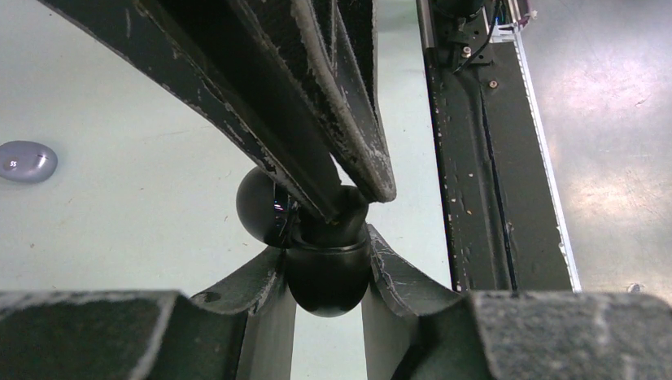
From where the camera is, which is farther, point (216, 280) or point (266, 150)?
point (216, 280)

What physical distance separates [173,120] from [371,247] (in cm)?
40.0

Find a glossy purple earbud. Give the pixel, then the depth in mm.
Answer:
[24, 161], 387 mm

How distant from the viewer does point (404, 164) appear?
41.1 cm

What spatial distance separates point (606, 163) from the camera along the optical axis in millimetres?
407

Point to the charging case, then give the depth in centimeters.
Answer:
(328, 278), 9.2 centimeters

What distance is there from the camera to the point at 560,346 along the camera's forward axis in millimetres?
31

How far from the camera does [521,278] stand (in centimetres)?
36.3

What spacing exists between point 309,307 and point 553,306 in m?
0.074

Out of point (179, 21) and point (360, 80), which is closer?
point (179, 21)

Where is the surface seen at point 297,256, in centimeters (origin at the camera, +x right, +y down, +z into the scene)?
(-1.0, 1.8, 9.4)

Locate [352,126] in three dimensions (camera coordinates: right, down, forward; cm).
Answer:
(0.4, -1.4, 7.7)

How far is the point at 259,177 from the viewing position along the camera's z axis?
0.329ft

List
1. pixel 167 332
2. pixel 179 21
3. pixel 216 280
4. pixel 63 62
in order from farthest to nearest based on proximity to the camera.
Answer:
pixel 63 62
pixel 216 280
pixel 179 21
pixel 167 332

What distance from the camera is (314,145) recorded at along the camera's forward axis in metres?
0.089

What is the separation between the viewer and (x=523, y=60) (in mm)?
457

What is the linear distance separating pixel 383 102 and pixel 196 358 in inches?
16.66

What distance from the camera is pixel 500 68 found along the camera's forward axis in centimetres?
45.1

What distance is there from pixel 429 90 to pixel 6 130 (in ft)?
1.740

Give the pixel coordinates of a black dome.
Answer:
(260,206)
